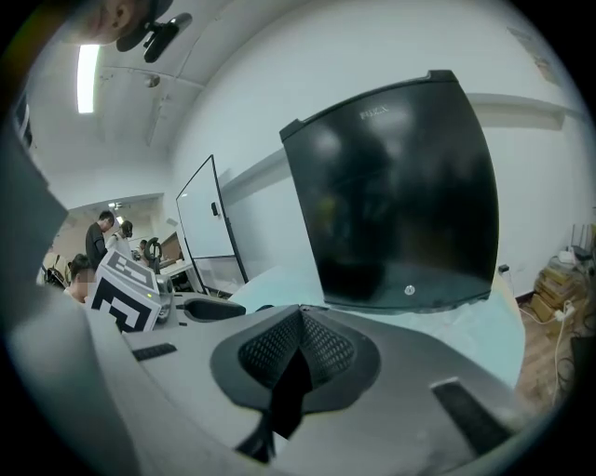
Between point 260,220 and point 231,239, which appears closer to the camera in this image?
point 231,239

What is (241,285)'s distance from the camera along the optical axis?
1666 millimetres

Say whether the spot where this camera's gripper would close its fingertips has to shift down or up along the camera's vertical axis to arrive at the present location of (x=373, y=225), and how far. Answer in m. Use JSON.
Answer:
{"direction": "up", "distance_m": 0.071}

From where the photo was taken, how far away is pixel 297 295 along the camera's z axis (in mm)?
473

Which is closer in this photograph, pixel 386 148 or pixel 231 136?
pixel 386 148

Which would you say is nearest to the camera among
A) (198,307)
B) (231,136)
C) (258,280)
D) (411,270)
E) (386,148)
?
(198,307)

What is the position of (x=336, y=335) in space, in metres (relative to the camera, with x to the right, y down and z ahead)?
(0.020, 0.055, 0.066)

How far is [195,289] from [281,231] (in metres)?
2.677

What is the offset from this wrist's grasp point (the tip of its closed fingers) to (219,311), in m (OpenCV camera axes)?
(-0.114, 0.063, 0.073)

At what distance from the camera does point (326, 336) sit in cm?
7.3

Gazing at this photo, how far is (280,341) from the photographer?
0.077 m

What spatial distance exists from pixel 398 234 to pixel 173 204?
3.124 metres

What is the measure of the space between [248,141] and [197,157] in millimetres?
943

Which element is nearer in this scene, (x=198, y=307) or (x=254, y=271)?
(x=198, y=307)

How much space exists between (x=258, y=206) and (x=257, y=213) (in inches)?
2.51

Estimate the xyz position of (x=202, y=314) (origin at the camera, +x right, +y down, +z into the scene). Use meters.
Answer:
(-0.140, 0.116, 0.163)

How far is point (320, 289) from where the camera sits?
0.467 m

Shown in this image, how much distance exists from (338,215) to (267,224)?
101.4 centimetres

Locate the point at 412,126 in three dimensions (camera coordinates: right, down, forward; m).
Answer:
(0.185, -0.178, 0.157)

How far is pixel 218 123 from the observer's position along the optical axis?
3.430 ft

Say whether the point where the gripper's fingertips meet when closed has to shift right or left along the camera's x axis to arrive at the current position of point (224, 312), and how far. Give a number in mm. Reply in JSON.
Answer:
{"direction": "left", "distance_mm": 107}

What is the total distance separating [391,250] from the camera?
0.758ft

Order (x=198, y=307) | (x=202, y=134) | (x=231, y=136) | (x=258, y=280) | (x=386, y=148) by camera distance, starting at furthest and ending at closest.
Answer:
1. (x=202, y=134)
2. (x=231, y=136)
3. (x=258, y=280)
4. (x=386, y=148)
5. (x=198, y=307)

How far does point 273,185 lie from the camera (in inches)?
42.92

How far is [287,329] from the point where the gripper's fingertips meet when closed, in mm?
25

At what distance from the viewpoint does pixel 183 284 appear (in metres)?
2.449
